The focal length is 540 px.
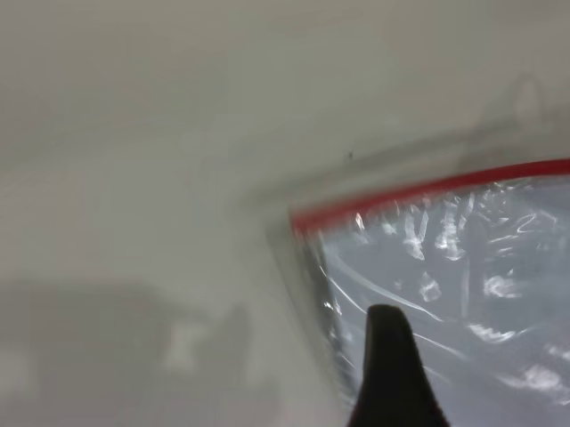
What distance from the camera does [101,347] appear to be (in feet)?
0.995

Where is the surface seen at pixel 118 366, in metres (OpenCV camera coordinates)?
(-0.096, 0.082, 0.304)

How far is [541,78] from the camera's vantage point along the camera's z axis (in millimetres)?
415

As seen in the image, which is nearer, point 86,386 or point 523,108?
point 86,386

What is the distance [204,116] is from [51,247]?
119 millimetres

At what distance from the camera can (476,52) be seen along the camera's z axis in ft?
1.316

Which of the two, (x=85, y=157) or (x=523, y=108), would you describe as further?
(x=523, y=108)

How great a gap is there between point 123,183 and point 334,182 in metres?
0.135

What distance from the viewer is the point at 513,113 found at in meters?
0.404

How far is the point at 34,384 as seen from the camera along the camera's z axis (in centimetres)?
29.0

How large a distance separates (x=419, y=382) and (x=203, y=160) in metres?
0.267

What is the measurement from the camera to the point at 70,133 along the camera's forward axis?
1.040 feet

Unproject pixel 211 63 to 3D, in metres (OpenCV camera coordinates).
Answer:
(-0.051, -0.100, 0.348)

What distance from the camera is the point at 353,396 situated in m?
0.346

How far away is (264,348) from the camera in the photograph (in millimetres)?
333

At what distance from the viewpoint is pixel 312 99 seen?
367 mm

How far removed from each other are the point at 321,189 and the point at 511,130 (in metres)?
0.154

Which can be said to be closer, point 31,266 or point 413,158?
point 31,266

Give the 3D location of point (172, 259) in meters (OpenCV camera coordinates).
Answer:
(-0.070, 0.023, 0.324)

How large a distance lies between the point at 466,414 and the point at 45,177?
0.998 ft

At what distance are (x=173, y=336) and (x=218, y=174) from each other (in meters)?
0.102
